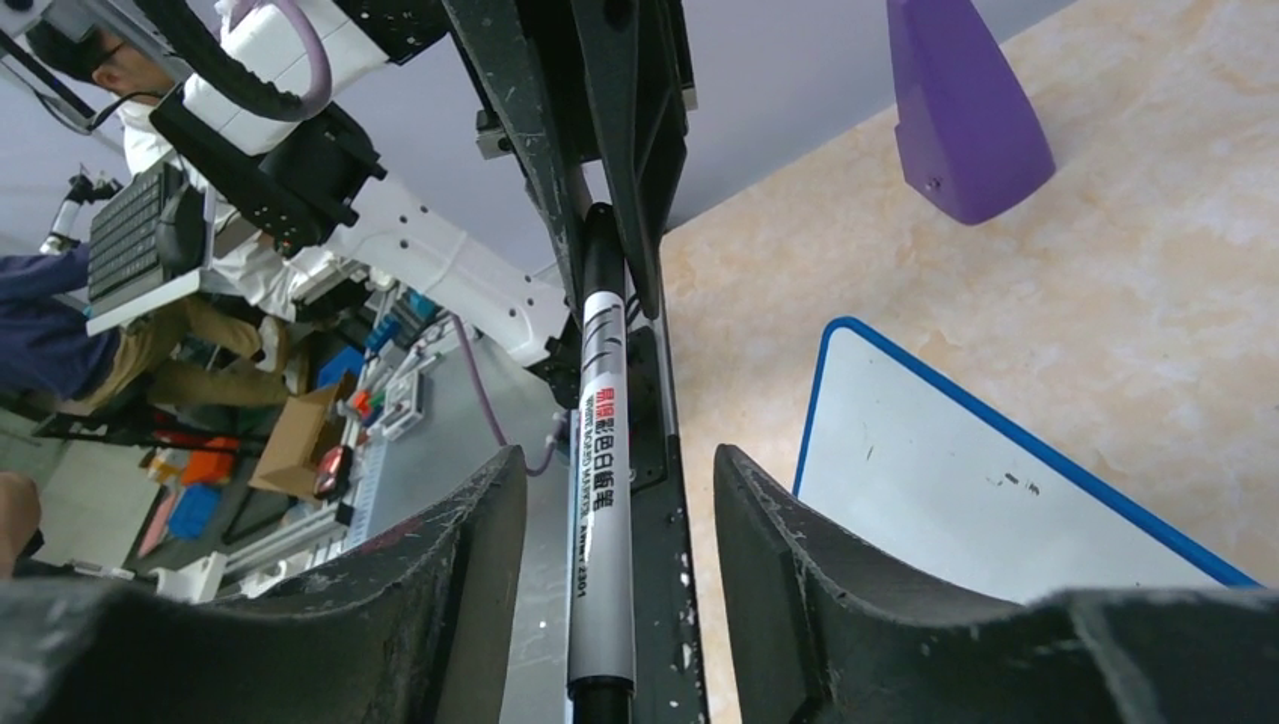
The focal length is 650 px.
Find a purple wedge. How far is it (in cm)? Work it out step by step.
Location: (958, 106)
Edge pixels: (894, 130), (1014, 75)
Size in the image = sqrt((1014 - 894)**2 + (130 - 75)**2) = 132 px
True size ~ 10.0 cm
Distance = focal length * true size / size in the image = 650 * 10.0 / 132 = 49.2 cm
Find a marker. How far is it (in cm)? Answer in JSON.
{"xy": [604, 454], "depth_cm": 12.6}
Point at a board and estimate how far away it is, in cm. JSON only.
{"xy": [966, 483], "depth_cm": 30.2}
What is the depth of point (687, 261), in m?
0.772
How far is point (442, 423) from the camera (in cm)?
88.7
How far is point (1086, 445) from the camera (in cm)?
42.3
